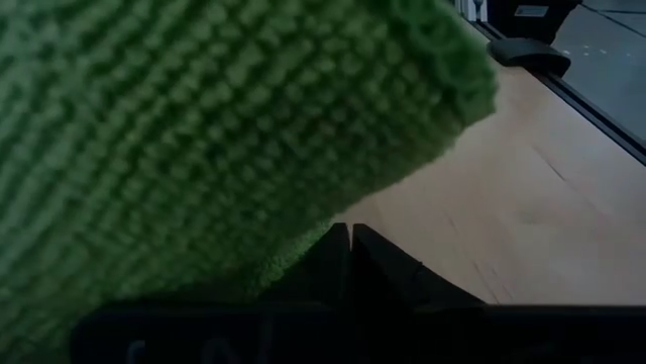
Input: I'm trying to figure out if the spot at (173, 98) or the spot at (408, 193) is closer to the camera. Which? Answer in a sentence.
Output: Between the spot at (408, 193) and the spot at (173, 98), the nearer to the camera turns out to be the spot at (173, 98).
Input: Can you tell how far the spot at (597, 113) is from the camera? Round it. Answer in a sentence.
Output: From the look of it, the spot at (597, 113) is 8 inches from the camera.
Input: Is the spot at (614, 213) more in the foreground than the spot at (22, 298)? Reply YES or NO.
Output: NO.
